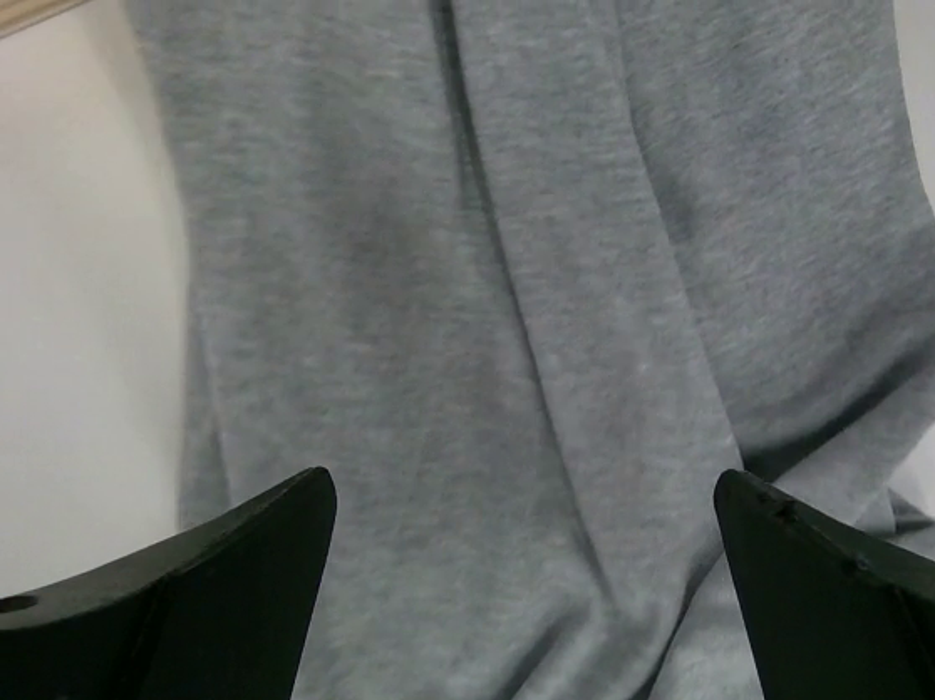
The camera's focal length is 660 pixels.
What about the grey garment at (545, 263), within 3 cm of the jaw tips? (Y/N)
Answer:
N
